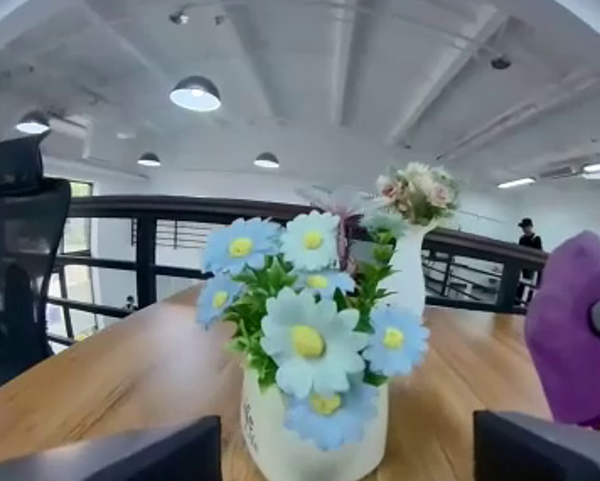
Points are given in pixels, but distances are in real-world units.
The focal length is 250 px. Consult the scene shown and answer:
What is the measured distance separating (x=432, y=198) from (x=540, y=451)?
390mm

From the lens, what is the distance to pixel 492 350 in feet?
1.148

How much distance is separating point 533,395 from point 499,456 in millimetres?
297

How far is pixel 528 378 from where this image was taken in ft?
0.812

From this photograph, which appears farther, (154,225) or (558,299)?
(154,225)

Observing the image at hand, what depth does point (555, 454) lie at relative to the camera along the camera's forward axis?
36 millimetres

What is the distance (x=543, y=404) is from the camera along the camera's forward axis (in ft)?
0.611

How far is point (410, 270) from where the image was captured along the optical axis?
44.3 centimetres

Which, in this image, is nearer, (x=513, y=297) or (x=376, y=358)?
(x=376, y=358)

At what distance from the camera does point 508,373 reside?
0.268 m

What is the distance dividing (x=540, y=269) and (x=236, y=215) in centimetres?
107.5

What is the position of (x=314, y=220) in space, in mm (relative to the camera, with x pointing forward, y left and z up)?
(143, -8, 11)

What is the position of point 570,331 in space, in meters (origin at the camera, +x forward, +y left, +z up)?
(0.105, -0.181, -0.054)

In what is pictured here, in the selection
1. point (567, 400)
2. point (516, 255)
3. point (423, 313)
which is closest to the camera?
point (567, 400)

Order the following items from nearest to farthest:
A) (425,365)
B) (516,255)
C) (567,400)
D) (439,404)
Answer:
(567,400) < (439,404) < (425,365) < (516,255)

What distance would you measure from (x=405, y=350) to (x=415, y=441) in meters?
0.150

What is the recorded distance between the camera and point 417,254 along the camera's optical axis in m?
0.447

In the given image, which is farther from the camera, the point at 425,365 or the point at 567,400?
the point at 425,365

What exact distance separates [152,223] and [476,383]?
0.961 m

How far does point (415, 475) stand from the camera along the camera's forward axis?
0.129 m

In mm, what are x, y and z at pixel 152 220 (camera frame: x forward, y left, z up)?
(821, 490, 78)

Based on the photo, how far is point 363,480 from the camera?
13.0cm

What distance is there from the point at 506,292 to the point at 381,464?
2.868 ft
